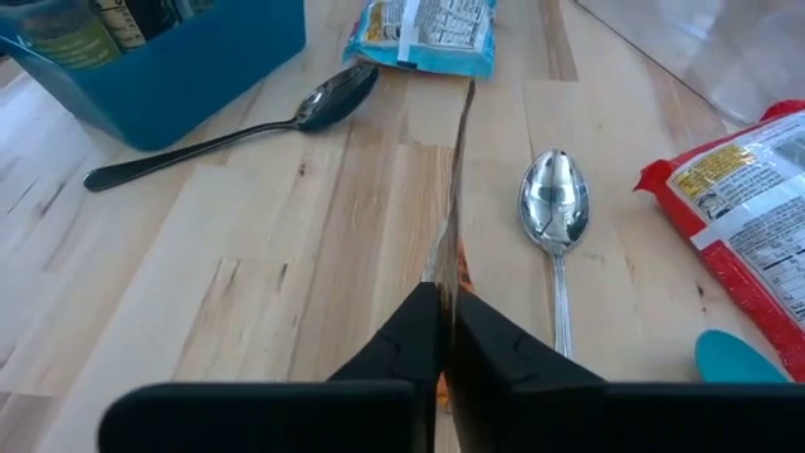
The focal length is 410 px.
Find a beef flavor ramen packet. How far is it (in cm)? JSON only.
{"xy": [425, 35], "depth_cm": 29.9}
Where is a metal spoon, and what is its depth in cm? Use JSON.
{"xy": [340, 95], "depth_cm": 27.1}
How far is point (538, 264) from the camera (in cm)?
21.7
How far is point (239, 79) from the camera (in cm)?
30.6
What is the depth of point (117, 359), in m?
0.193
